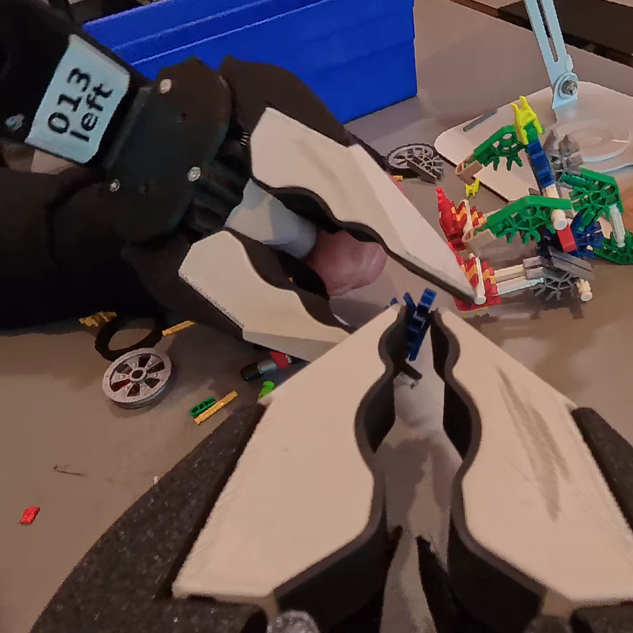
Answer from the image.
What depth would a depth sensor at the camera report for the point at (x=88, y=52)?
approximately 20.1 centimetres
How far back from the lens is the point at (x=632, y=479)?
approximately 6.8 centimetres
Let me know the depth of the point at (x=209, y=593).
approximately 6.5 centimetres
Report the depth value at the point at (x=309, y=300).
approximately 16.9 centimetres
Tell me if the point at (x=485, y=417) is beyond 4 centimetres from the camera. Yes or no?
yes
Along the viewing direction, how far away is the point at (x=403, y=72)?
approximately 50.1 centimetres
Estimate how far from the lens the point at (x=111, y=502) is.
approximately 26.4 centimetres
